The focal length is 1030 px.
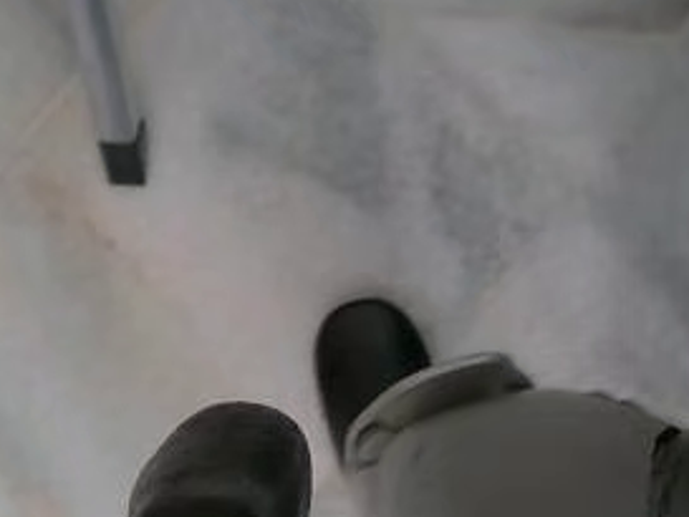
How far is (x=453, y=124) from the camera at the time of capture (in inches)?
25.05

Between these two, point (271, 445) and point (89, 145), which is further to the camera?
point (89, 145)

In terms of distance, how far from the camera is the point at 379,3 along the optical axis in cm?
63.7

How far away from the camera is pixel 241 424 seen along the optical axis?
0.307ft

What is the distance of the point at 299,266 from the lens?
63.4cm

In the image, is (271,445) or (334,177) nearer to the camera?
(271,445)

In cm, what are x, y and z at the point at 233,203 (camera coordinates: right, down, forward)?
(-6.6, -3.2, 63.4)

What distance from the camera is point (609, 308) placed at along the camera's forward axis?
24.96 inches

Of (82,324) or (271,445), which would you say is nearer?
(271,445)

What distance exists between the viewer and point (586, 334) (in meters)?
0.634

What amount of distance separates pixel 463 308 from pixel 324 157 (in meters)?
0.126

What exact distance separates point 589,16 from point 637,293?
173 millimetres

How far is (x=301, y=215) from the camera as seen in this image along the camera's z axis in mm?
634

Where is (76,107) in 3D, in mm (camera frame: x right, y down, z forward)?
(-159, -89, 632)

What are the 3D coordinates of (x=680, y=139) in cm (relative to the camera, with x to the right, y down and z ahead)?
(20.8, -7.3, 63.6)

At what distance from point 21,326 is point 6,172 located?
0.305ft

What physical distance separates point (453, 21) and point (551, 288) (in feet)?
0.571

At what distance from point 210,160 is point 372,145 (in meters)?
0.098

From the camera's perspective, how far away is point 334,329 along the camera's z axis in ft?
2.053

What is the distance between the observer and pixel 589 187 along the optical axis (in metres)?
0.635
